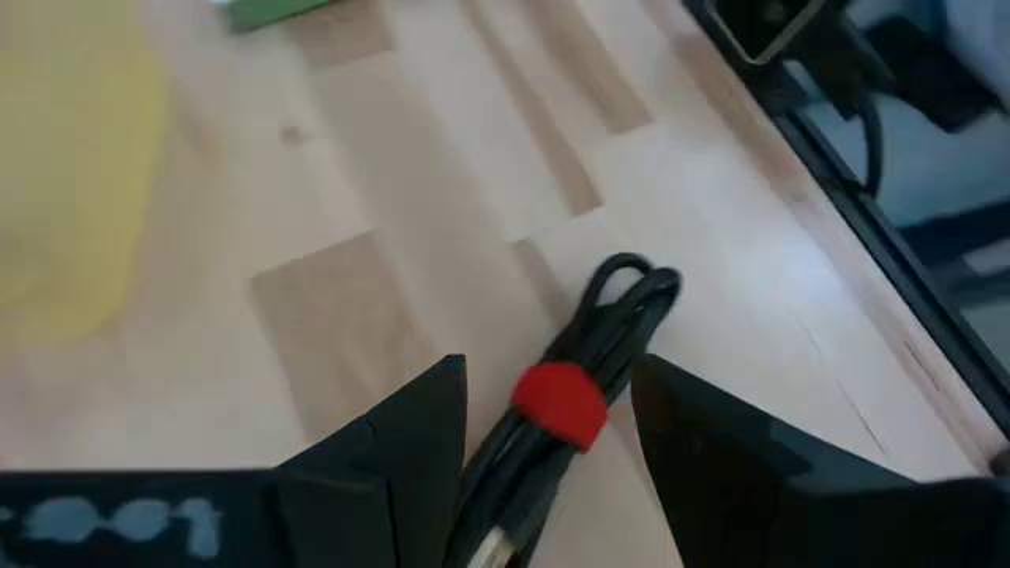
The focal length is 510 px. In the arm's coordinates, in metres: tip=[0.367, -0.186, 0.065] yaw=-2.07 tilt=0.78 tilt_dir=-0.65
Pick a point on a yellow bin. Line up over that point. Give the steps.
Yellow bin: pixel (82, 84)
Where the gripper would land: (522, 413)
Offset right in the picture ≈ -0.160 m
Offset up in the picture ≈ 0.118 m
Picture right, in the arm's axes = (cos(yaw), sin(yaw)) = (cos(-2.07), sin(-2.07)) = (-0.479, -0.878)
Picture up, in the arm's axes = (-sin(yaw), cos(yaw)) = (0.878, -0.479)
Move = offset right × picture right + offset up × picture up = -0.160 × (-0.479, -0.878) + 0.118 × (0.878, -0.479) = (0.180, 0.084) m
Goal = tip + move = (0.367, -0.186) + (0.180, 0.084) = (0.547, -0.102) m
Length of the move = √(0.180² + 0.084²) = 0.199 m
Lined up to begin with (within 0.02 m)? 0.199 ≥ 0.02, so no
